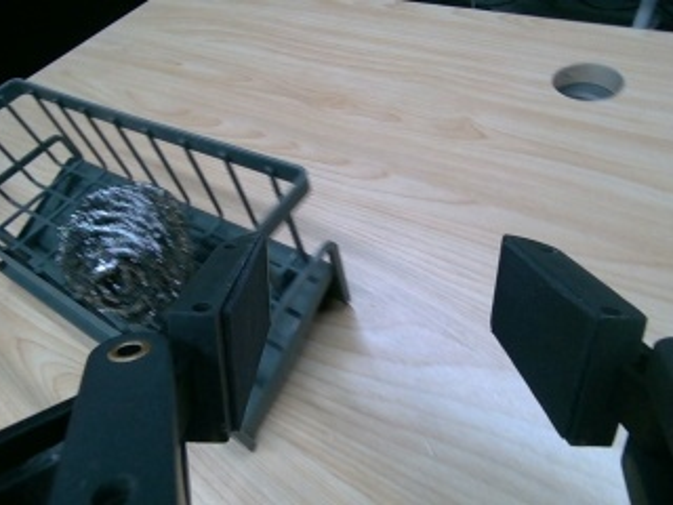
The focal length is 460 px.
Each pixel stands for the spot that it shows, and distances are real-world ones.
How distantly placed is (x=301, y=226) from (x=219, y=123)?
150 millimetres

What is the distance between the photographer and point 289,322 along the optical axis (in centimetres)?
22.3

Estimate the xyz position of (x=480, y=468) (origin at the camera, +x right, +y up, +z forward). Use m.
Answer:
(0.064, -0.095, 0.200)

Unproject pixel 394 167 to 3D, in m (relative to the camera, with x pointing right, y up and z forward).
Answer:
(0.041, 0.060, 0.322)

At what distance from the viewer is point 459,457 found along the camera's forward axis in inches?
8.03

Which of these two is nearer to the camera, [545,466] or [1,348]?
[545,466]

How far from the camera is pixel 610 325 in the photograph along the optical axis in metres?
0.07

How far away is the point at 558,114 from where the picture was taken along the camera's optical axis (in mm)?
326

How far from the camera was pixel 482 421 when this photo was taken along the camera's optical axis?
211 mm

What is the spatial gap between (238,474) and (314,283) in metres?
0.10

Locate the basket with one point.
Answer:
(26, 135)

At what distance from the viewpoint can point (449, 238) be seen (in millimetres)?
277

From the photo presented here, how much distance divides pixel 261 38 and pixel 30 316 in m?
0.34

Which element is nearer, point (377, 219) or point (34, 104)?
point (377, 219)

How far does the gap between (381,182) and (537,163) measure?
0.341 ft

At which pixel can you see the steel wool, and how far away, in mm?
(123,251), 185 mm

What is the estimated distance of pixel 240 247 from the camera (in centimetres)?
9.4

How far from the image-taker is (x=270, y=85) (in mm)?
417

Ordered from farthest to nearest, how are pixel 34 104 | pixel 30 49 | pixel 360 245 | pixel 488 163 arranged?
pixel 30 49 > pixel 34 104 > pixel 488 163 > pixel 360 245
